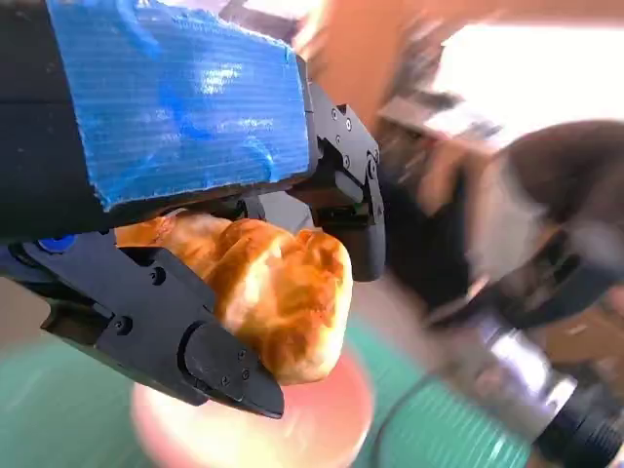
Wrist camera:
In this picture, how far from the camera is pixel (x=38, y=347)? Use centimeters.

roughly 42.4 centimeters

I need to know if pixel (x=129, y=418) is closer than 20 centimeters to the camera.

no

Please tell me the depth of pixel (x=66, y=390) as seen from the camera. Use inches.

roughly 15.1 inches

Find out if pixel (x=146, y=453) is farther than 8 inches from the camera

yes

